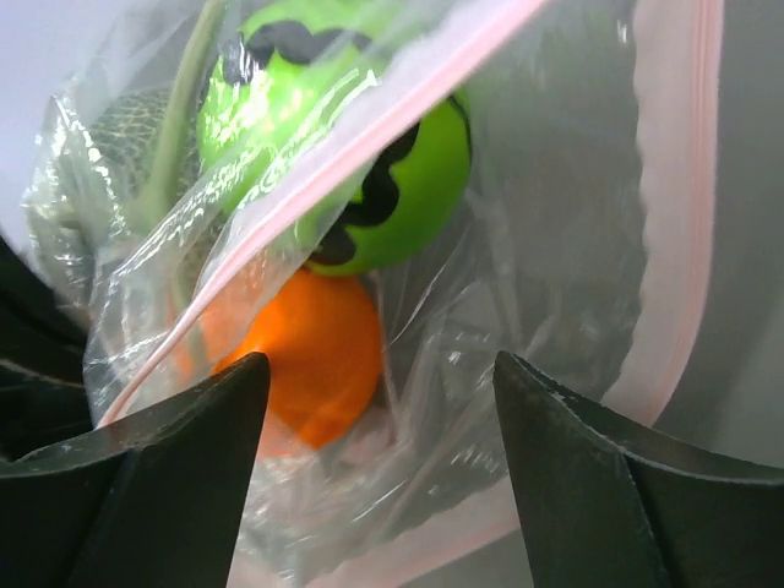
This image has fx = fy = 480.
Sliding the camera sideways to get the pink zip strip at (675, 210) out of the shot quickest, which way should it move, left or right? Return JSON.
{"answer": "left"}
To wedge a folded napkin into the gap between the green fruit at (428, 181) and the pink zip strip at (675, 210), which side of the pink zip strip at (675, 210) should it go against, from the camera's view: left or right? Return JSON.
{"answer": "left"}
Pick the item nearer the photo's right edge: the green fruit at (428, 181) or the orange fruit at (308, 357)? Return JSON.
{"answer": "the green fruit"}
